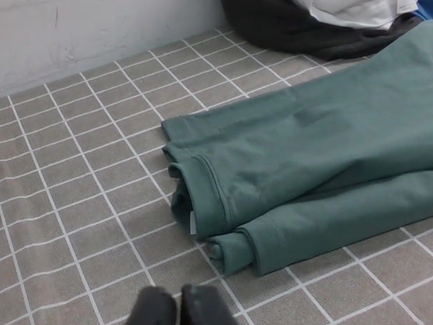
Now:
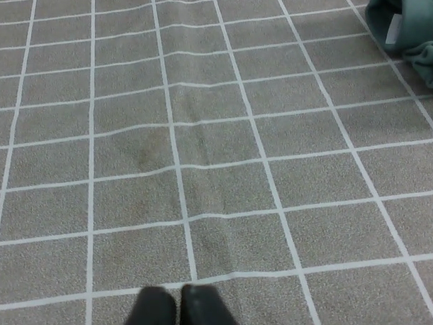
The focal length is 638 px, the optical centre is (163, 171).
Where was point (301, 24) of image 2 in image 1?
[128, 221]
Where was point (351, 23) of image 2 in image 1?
[165, 212]
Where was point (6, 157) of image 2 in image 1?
out of view
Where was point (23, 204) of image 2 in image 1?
out of view
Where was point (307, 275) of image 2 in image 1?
out of view
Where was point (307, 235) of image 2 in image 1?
out of view
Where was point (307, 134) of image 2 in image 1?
out of view
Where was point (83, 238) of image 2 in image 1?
out of view
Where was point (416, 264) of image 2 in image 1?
out of view
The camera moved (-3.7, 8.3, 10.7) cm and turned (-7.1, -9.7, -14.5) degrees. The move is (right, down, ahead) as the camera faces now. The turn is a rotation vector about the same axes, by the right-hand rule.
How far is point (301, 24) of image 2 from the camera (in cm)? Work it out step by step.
In image 1: (128, 221)
Lens distortion: small
Corrected for the turn = (128, 221) rotated by (7.1, 9.7, 14.5) degrees = (234, 146)
Shift in y = 146 − 24 = 122 px
Pixels from centre = 146 − 171 = -25 px
Depth = (focal length × move down − pixels from centre × move ahead) ÷ shift = (638 × 8.3 − (-25) × 10.7) ÷ 122 = (5295.4 − (-267.5)) ÷ 122 = 5562.9 ÷ 122 = 45.6 cm
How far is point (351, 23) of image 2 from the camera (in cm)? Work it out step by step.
In image 1: (165, 212)
Lens distortion: small
Corrected for the turn = (165, 212) rotated by (7.1, 9.7, 14.5) degrees = (273, 146)
Shift in y = 146 − 23 = 123 px
Pixels from centre = 146 − 171 = -25 px
Depth = (focal length × move down − pixels from centre × move ahead) ÷ shift = (638 × 8.3 − (-25) × 10.7) ÷ 123 = (5295.4 − (-267.5)) ÷ 123 = 5562.9 ÷ 123 = 45.2 cm
